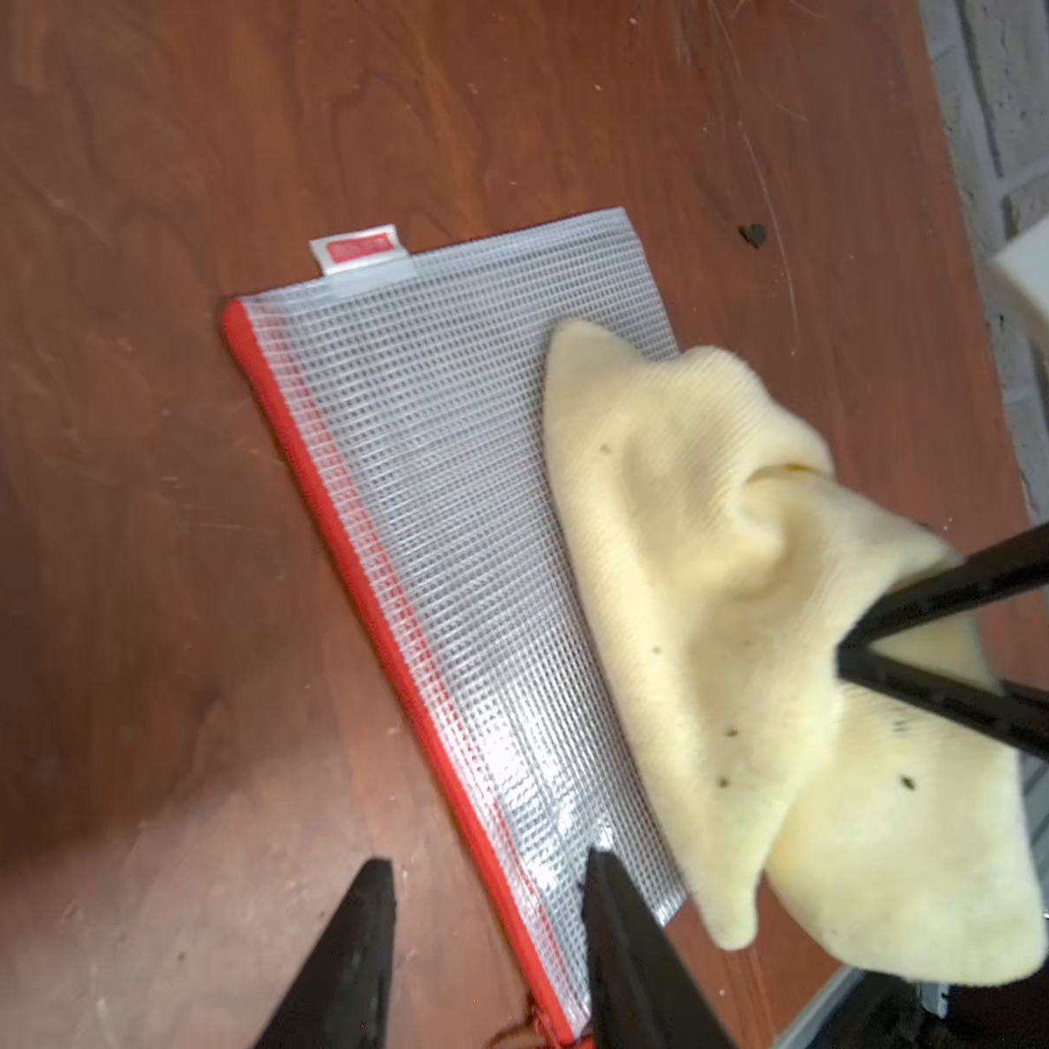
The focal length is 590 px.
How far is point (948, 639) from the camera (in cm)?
17.8
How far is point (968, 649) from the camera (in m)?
0.177
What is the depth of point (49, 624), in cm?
14.0
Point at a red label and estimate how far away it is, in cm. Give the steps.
Position in the image: (347, 249)
Edges: (329, 254), (390, 239)
Apparent size = √((390 − 329)² + (254 − 239)²) = 63 px
Real size ≈ 2.1 cm
Distance = focal length × real size ÷ apparent size = 590 × 2.1 ÷ 63 = 19.7 cm
